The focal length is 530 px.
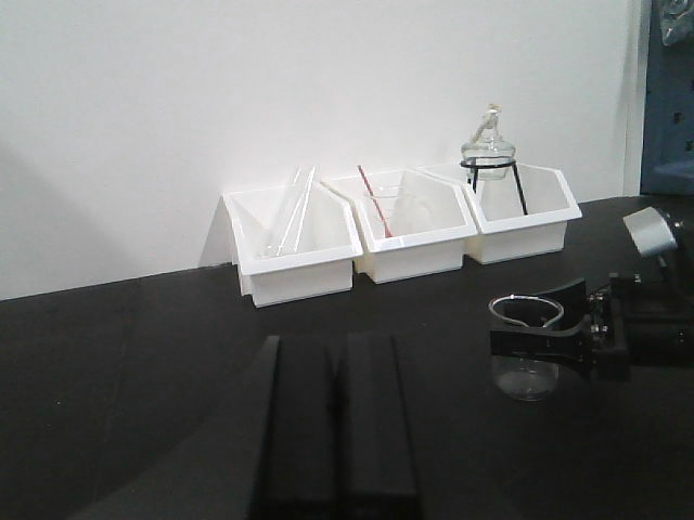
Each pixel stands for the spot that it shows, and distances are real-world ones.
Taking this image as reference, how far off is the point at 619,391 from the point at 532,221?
13.01 inches

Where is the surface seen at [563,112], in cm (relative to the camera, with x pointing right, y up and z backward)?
(41.2, 22.4, -97.4)

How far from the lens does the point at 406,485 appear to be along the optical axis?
0.232ft

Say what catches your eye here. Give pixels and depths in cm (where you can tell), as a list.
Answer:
- beaker (526, 379)
- white bins (418, 257): 71.9 cm

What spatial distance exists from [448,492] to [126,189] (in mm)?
805

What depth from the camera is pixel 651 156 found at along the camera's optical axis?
3.331ft

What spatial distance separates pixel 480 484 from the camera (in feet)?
0.23

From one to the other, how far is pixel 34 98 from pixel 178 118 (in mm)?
189

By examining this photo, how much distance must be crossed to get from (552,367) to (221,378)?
0.982 ft

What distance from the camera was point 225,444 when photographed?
0.253ft

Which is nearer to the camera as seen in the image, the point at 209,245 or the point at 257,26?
the point at 257,26

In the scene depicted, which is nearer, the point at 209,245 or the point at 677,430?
the point at 677,430

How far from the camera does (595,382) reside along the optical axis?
457mm

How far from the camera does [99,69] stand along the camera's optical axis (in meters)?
0.75

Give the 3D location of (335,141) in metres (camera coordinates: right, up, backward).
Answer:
(0.000, 0.154, -0.870)

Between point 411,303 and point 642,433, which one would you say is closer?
point 642,433

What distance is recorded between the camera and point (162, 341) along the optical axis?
60.7 cm

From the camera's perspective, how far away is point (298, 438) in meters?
0.08
